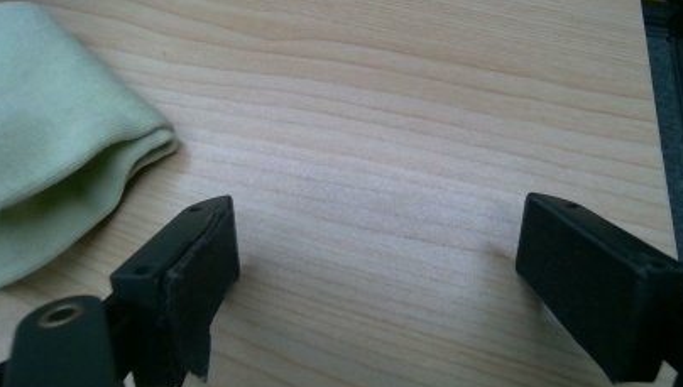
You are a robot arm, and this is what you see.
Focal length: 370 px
| the point at 210,174 observed depth (centimeters) | 11.5 |
| distance the point at 634,222 to the point at 636,130 (centimeters) | 3.6 |
| the point at 210,174–the point at 622,283 distance (centimeters) | 10.5 |
| the point at 371,166 depth from viewpoint (centimeters) | 11.6 |
| true distance the point at 371,166 to the point at 229,169 (centimeters) | 4.5 |
| range to the point at 636,130 (centimeters) | 12.1 |
| depth reading for the point at 634,222 (centimeters) | 10.6 |
